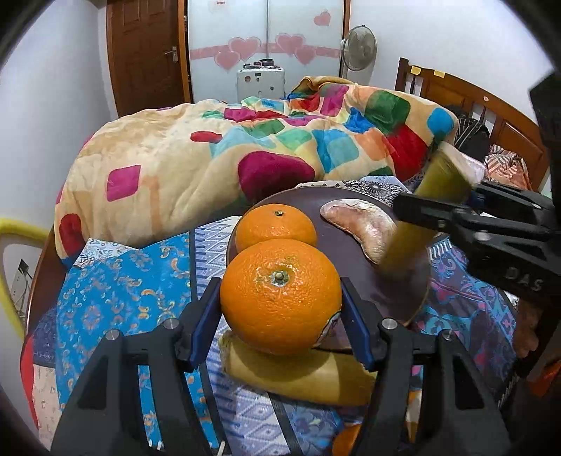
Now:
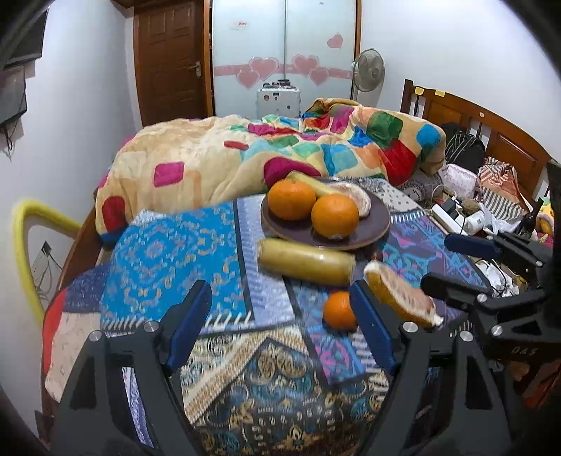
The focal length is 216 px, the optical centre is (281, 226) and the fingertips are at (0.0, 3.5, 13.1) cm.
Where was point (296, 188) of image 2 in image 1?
[278, 226]
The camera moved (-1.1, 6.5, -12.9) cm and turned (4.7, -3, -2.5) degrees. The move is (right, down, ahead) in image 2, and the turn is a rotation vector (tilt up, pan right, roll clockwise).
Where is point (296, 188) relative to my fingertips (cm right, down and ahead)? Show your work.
Same point in image 1: (278, 226)
Lens distortion: small
Corrected for the turn = (278, 226) rotated by (-4.7, 3, 2.5) degrees = (289, 244)
Parallax in y = 244 - 188 = 56 px
Pixels from centre = 244 - 226 = 18 px
Depth = (focal length * move down - pixels from centre * move ahead) / parallax = (216 * 6.5 - 18 * (-12.9)) / 56 = (1404 - (-232.2)) / 56 = 1636.2 / 56 = 29.2 cm
Right of the camera = (x - centre x) * depth / focal length = (296 - 281) * 29.2 / 216 = 2.0 cm
Down from the camera = (y - centre y) * depth / focal length = (188 - 226) * 29.2 / 216 = -5.1 cm
Offset = (right, down, depth) - fingertips = (2.0, -5.1, 29.2) - (0.0, 3.5, 13.1) = (2.0, -8.6, 16.1) cm
Is that point where the fingertips would close? no
